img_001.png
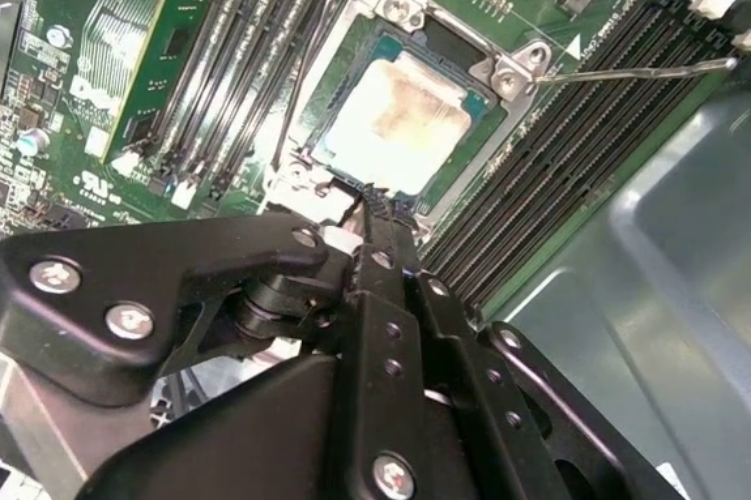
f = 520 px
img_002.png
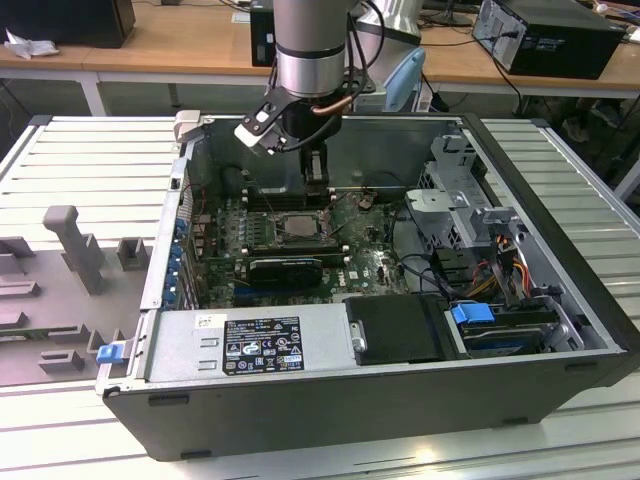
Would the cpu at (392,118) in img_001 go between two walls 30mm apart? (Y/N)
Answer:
N
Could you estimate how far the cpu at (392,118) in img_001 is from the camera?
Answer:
187mm
